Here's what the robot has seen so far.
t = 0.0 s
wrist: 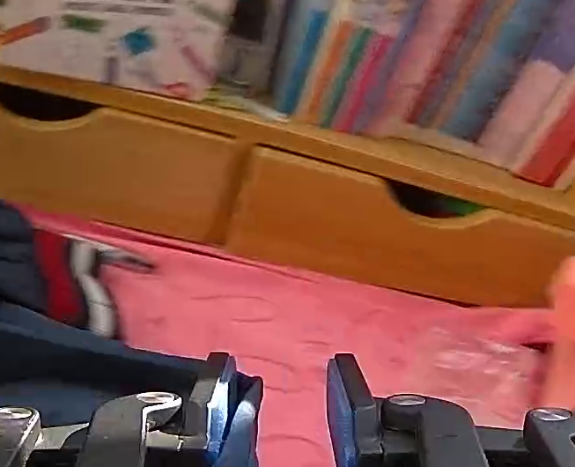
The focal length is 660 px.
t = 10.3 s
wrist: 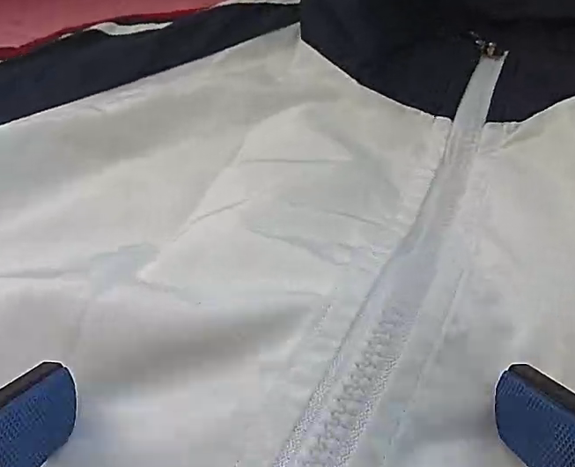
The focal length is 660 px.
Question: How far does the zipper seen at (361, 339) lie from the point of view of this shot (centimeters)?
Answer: The distance from the camera to the zipper seen at (361, 339) is 16.1 cm.

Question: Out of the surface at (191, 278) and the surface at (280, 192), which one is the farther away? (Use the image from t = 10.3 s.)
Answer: Out of the surface at (191, 278) and the surface at (280, 192), the one further from the camera is the surface at (280, 192).

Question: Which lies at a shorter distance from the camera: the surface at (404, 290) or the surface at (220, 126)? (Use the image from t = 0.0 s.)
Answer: Weighing the surface at (404, 290) against the surface at (220, 126) for camera distance, the nearer is the surface at (220, 126).

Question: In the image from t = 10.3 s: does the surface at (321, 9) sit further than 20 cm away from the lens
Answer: yes

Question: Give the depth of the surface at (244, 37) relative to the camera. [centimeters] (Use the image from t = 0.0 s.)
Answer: From the lens, the surface at (244, 37) is about 38.9 cm away.

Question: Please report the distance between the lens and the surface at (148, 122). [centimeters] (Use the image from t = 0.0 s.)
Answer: The depth of the surface at (148, 122) is 35.2 cm.

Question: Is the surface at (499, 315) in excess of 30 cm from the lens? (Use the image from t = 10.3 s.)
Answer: no

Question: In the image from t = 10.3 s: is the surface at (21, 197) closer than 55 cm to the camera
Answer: yes

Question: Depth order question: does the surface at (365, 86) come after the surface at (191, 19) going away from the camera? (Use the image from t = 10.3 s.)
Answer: no

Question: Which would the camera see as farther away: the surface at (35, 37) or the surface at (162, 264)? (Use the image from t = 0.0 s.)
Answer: As for the surface at (35, 37) and the surface at (162, 264), the farther away is the surface at (162, 264).

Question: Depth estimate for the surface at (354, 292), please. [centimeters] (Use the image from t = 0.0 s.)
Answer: The camera's distance to the surface at (354, 292) comes out to 40.3 cm.

